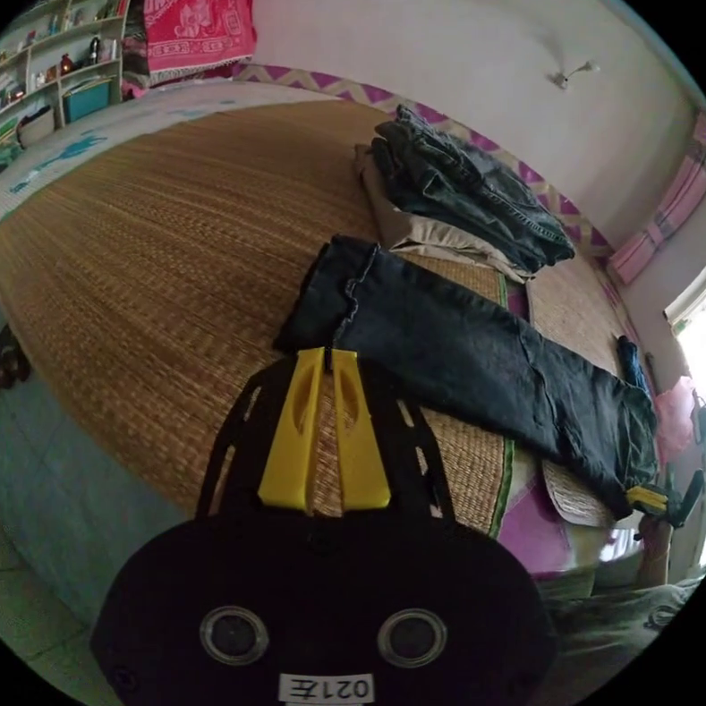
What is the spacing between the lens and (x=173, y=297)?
226 millimetres

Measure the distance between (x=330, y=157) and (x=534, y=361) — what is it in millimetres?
646

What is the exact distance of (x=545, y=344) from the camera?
0.424 metres

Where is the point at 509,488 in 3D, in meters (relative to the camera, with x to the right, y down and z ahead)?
(0.187, 0.158, 0.241)

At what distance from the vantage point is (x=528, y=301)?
0.483 m

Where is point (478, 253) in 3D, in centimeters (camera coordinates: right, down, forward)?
(24.3, -18.8, 43.1)

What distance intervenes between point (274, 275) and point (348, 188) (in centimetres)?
30.3

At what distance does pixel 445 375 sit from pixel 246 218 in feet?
1.140

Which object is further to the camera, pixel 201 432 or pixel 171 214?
pixel 171 214

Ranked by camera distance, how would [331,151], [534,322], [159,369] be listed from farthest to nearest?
[331,151], [534,322], [159,369]

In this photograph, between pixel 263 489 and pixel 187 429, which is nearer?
pixel 263 489

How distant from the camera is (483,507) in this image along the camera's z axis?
0.225 m

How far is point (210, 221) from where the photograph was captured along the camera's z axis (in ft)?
0.979

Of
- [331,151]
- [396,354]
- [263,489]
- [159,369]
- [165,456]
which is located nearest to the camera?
[263,489]

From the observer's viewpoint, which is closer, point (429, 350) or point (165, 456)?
point (165, 456)

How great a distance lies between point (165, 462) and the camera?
0.516ft

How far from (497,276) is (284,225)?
415 millimetres

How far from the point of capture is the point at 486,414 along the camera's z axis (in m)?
0.270

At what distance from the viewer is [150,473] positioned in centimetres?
15.1

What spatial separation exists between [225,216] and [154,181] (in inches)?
8.76

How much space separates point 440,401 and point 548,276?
2.382 feet

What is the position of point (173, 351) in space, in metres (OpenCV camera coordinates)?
(-0.169, -0.001, 0.200)

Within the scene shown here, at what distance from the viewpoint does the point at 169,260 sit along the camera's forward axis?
246 millimetres
